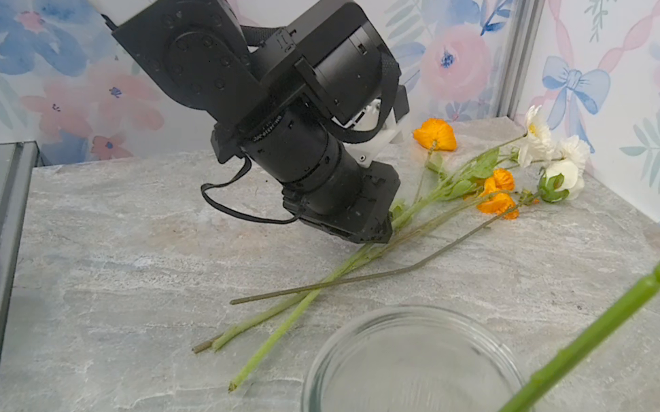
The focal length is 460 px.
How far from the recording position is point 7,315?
42.2 cm

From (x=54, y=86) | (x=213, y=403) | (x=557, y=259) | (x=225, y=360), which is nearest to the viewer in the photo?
(x=213, y=403)

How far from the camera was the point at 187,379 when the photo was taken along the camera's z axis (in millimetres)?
367

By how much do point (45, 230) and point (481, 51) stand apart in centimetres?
66.7

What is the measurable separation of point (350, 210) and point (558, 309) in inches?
9.01

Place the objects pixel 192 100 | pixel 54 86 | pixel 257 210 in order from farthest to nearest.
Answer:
1. pixel 54 86
2. pixel 257 210
3. pixel 192 100

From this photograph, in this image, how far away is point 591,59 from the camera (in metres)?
0.663

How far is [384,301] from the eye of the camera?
0.431m

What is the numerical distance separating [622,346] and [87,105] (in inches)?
26.40

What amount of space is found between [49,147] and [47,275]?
25.6 cm

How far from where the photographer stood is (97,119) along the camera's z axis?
0.662 m

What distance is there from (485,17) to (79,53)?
58.1cm

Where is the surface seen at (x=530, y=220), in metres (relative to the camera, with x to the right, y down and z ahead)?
(0.255, 0.018, 0.545)

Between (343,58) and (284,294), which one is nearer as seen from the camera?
(343,58)

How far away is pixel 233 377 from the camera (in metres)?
0.368

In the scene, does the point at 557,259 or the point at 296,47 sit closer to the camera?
the point at 296,47

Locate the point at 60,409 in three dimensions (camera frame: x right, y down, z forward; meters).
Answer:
(-0.181, 0.134, 0.351)

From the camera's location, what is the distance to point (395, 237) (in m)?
0.512

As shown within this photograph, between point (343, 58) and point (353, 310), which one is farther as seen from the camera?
point (353, 310)

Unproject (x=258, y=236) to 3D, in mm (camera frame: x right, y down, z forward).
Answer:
(-71, 33, 512)

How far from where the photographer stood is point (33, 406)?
13.89 inches

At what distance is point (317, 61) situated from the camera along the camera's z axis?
32.0cm

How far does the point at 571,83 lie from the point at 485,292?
449 mm
